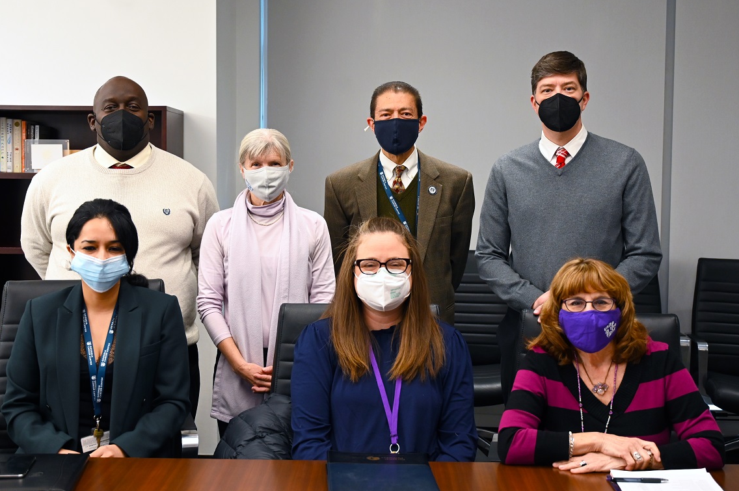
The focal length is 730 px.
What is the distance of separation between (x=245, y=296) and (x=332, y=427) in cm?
87

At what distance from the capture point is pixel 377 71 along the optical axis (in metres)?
4.51

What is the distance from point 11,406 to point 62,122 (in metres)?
2.25

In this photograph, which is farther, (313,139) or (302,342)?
(313,139)

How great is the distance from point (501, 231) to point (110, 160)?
5.34ft

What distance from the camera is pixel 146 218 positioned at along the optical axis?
2944mm

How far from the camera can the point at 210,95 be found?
4.02m

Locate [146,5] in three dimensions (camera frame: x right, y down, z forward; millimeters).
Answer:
(-1228, -1319, 3988)

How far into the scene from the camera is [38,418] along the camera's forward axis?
7.22 feet

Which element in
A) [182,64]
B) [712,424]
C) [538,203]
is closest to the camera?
[712,424]

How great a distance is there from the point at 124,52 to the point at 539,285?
2676mm

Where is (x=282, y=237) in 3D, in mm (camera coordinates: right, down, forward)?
(-340, -33, 2820)

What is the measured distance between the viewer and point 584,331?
2.06 metres

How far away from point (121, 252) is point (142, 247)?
635mm

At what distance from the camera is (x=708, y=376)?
12.7 ft

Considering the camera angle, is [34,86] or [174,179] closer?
[174,179]

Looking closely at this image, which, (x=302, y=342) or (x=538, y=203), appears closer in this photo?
(x=302, y=342)

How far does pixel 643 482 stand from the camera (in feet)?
5.54

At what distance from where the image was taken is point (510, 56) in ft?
14.6

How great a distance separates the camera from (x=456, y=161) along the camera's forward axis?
453 centimetres

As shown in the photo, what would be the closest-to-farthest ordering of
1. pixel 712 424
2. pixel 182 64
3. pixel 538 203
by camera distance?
pixel 712 424
pixel 538 203
pixel 182 64

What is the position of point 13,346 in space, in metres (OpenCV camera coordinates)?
(-1.11, 0.32, 2.26)

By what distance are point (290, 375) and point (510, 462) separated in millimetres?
869
